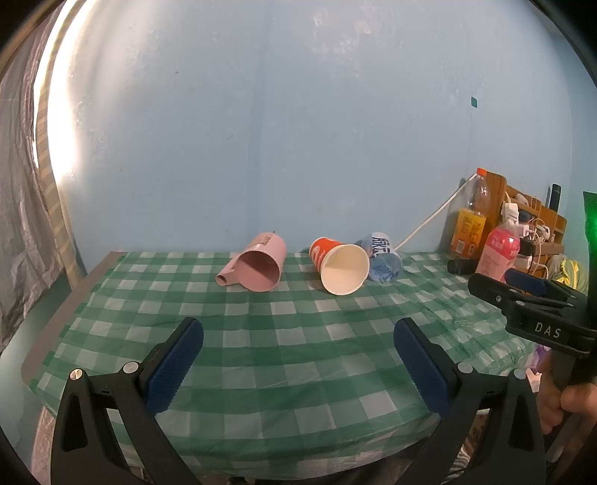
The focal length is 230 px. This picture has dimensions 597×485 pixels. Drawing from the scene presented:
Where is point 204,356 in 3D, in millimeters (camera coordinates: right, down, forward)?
(-110, 125, 236)

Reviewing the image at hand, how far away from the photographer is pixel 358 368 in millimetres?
243

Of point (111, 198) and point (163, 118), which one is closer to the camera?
point (163, 118)

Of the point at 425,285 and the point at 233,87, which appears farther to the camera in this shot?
the point at 425,285

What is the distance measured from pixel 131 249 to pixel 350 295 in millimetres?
498

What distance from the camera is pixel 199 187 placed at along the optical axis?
0.42m

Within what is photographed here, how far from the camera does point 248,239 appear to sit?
0.49m

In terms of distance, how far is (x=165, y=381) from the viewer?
6.6cm

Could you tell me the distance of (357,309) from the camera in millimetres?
348

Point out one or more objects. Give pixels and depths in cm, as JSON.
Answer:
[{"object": "pink mug", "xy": [258, 268], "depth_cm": 40.0}, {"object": "red paper cup", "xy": [339, 264], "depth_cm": 39.7}, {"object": "green checked table", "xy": [298, 354], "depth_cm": 25.9}, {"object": "blue-and-white cup", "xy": [382, 257], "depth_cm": 40.3}]

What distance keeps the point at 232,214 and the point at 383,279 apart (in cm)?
33.4

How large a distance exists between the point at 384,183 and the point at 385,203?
0.160 ft

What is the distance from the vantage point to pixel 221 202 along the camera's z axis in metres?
0.44

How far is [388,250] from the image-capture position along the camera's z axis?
405mm

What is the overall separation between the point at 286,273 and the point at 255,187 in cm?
18.2

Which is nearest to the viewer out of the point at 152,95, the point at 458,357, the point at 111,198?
the point at 458,357

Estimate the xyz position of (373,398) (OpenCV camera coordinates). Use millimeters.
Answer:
(83, 160, 202)

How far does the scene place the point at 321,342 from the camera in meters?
0.28
